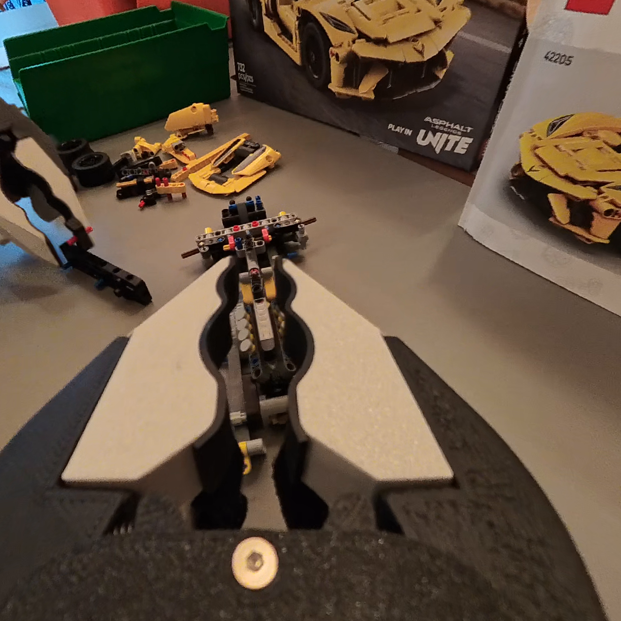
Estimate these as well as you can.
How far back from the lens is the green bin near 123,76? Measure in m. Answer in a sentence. The green bin near 123,76 is at a depth of 0.46 m.
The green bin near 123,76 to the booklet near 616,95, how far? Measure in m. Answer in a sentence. The distance separating the green bin near 123,76 and the booklet near 616,95 is roughly 0.50 m.
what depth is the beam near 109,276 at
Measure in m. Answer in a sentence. Looking through the camera, the beam near 109,276 is about 0.28 m away.
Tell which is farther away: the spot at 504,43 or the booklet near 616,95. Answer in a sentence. Between the booklet near 616,95 and the spot at 504,43, the one that lies farther from the camera is the spot at 504,43.
